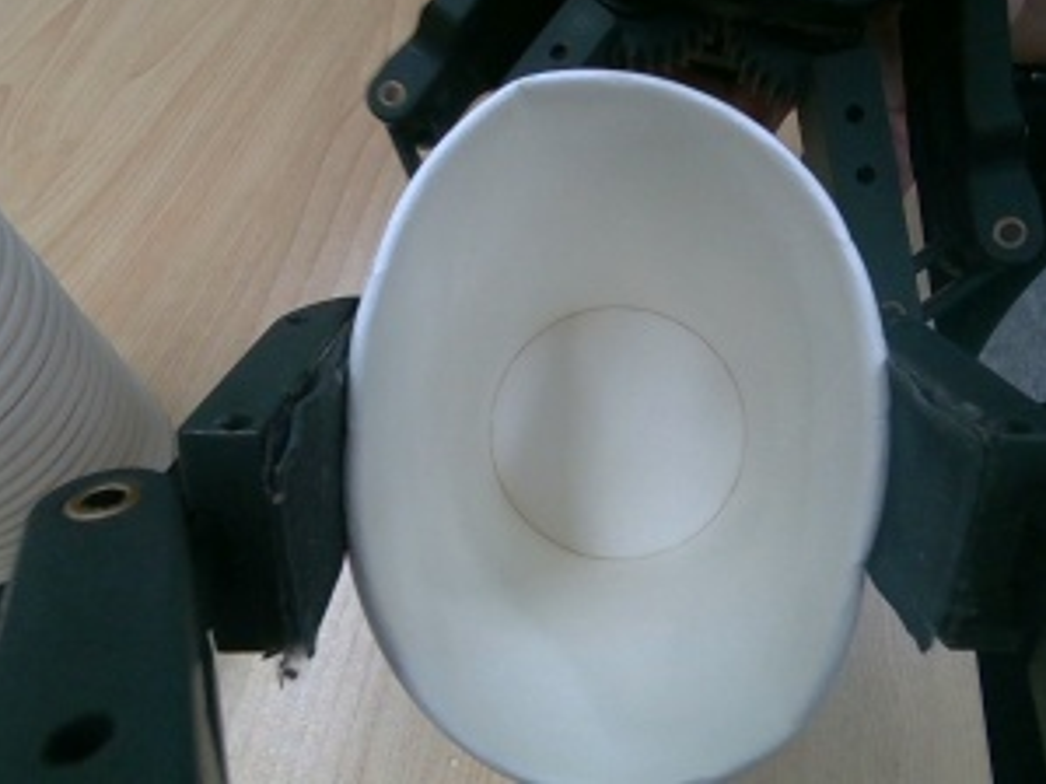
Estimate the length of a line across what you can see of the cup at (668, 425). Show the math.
Real size ~ 6.1 cm
Edges: (351, 425), (883, 425)
Size in the image = 883 - 351 = 532 px
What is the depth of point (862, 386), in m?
0.088
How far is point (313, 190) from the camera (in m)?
0.293
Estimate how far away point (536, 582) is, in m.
0.105
